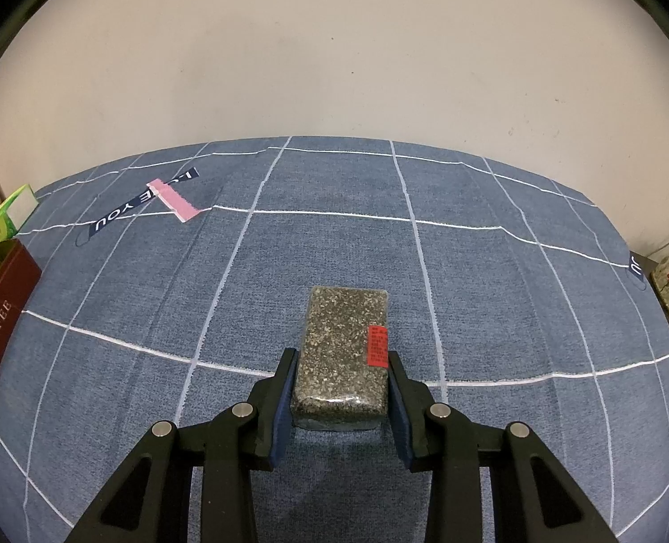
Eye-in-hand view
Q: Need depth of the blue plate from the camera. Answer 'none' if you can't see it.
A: none
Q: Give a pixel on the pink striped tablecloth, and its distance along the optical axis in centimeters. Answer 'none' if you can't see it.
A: none
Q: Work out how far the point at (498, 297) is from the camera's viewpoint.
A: About 15.3 cm.
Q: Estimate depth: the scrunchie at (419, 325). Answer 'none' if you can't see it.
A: none
